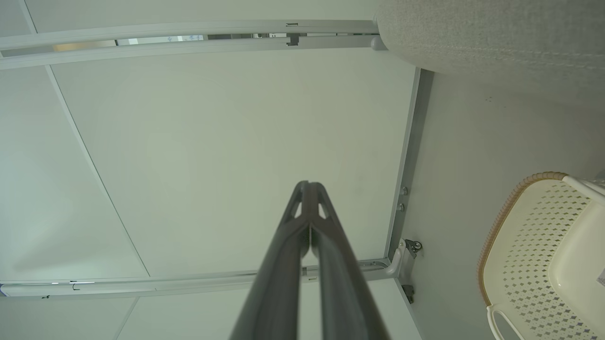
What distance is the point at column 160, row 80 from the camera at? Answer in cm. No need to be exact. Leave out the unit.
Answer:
74
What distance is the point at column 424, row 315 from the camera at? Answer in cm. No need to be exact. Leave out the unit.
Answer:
93
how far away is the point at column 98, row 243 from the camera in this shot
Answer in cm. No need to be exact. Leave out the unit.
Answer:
101
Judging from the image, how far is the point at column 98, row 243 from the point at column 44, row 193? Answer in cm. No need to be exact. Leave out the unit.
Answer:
30
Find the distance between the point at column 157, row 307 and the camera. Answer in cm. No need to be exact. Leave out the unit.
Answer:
98
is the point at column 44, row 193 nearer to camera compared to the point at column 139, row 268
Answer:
yes
